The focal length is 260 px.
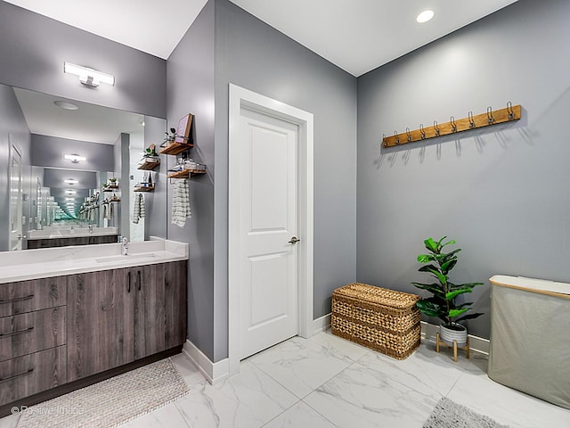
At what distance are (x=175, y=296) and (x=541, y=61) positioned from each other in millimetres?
3414

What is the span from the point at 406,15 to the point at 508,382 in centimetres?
286

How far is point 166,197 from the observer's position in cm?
267

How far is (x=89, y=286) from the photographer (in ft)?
6.06

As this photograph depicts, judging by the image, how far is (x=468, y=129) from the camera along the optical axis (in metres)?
2.31

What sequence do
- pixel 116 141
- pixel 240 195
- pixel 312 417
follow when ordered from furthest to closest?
pixel 116 141
pixel 240 195
pixel 312 417

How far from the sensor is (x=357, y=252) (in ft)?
10.3

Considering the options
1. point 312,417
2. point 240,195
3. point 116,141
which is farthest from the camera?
point 116,141

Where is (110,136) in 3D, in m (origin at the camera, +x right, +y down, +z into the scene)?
(-1.65, -0.73, 2.50)

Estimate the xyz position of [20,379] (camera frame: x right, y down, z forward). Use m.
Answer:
(-1.61, 1.01, 1.60)

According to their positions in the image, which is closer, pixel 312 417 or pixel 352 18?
pixel 312 417

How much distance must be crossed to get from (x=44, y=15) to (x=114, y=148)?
3.53 feet

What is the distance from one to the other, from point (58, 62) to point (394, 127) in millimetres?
3120

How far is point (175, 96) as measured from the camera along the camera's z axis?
254 centimetres

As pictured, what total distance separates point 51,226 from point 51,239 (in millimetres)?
118

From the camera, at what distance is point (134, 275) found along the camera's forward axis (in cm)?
204

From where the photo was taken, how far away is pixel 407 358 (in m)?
2.23

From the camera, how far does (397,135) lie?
2764 millimetres

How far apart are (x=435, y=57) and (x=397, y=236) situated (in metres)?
1.77

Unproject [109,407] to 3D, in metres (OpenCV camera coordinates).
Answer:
(-1.10, 1.22, 1.66)

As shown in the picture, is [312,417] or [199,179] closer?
[312,417]

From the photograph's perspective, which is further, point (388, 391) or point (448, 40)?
point (448, 40)

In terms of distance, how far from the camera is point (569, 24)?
1.87m
